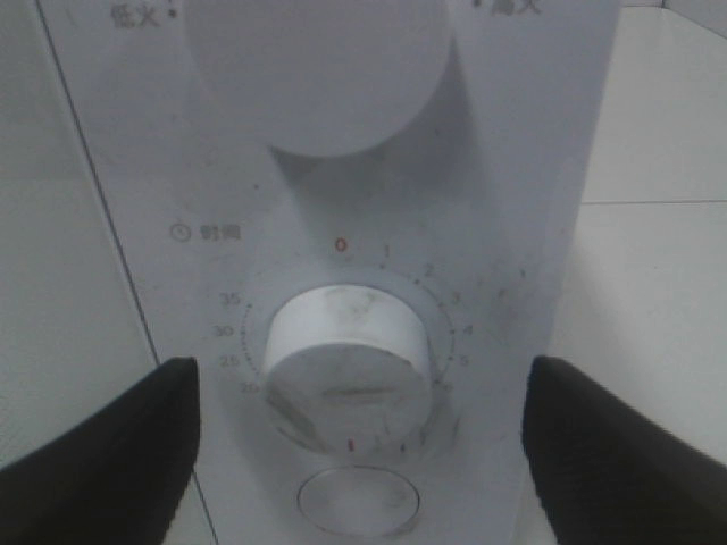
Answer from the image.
If this were one lens of a stereo pair, which would show the larger disparity between left and right images: the round button @ (357, 499) or the timer knob @ (348, 345)? The timer knob
Sorting items by how far they are from the camera, closest first, does the round button @ (357, 499) come after the power knob @ (318, 67)? Yes
If this image loads line by line from the bottom up, which of the round button @ (357, 499) or the timer knob @ (348, 345) appears on screen first? The round button
Scanning this photo from bottom to top, which do you reach first, the round button @ (357, 499) or the power knob @ (318, 67)? The round button
